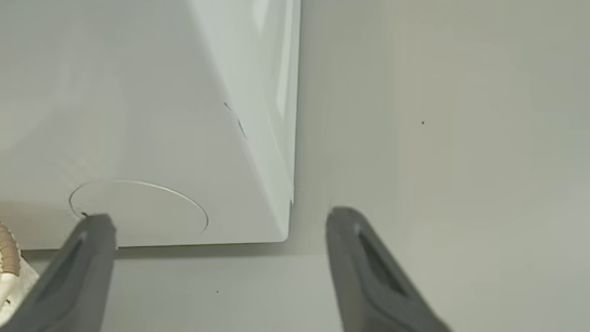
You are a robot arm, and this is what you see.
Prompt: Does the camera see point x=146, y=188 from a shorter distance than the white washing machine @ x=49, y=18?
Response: No

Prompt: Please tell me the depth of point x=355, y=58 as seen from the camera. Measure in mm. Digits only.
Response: 522

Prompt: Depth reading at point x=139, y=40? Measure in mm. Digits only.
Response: 230

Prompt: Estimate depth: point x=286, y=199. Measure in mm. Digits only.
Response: 393

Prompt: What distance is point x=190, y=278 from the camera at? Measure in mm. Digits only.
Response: 419

